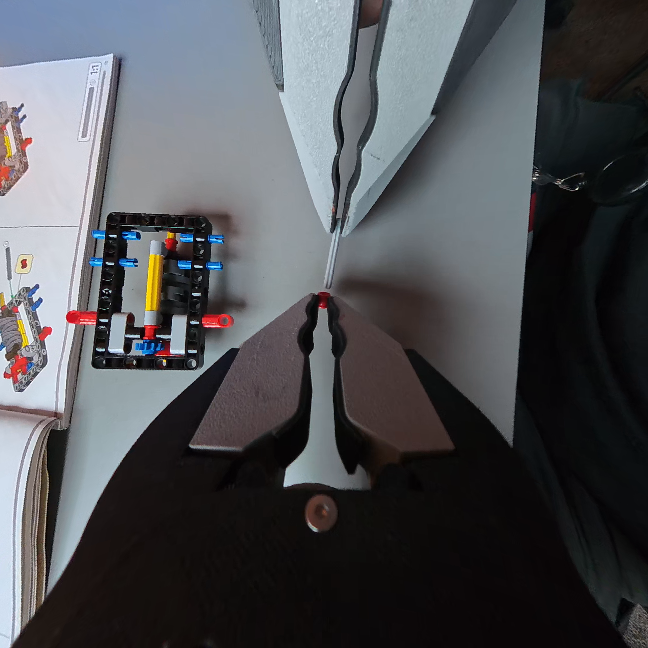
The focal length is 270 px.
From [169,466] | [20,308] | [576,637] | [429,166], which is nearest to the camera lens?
[576,637]

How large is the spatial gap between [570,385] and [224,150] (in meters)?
0.282

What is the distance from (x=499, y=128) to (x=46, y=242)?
0.307 m

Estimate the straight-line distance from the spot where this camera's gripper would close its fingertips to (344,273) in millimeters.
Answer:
23

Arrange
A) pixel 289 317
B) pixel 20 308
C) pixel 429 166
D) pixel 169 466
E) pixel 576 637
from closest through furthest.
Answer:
1. pixel 576 637
2. pixel 169 466
3. pixel 289 317
4. pixel 429 166
5. pixel 20 308

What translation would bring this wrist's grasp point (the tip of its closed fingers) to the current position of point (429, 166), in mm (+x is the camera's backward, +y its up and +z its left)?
(-9, 78, -63)

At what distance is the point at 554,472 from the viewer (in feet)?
0.750

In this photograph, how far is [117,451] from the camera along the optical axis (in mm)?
176

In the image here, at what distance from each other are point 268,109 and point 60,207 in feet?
0.539

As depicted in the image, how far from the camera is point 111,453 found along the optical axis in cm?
17.6

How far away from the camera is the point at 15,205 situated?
0.203m

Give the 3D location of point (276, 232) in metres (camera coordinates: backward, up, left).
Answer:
(-0.173, 0.058, 0.030)

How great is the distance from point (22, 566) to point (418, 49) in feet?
1.075

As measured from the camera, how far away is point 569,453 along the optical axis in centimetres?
20.8

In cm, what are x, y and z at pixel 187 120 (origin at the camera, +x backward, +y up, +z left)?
(-19.1, 14.3, 9.6)

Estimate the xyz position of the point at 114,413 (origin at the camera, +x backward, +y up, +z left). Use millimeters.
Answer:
(-179, -59, 138)

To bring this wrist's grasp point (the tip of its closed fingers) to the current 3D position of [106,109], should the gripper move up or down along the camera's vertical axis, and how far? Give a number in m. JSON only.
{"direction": "up", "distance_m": 0.142}

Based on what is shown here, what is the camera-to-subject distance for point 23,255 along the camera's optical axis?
197 millimetres

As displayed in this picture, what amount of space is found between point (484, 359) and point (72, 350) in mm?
259

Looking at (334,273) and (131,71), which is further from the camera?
(131,71)

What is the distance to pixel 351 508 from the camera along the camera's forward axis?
51mm

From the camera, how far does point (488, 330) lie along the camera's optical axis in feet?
0.487

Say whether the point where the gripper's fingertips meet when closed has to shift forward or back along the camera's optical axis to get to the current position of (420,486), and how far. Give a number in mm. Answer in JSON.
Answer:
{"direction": "back", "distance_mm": 94}

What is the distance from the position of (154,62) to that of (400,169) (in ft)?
0.660

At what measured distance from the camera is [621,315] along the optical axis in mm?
150

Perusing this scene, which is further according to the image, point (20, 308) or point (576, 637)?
point (20, 308)

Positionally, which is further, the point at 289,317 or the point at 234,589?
the point at 289,317
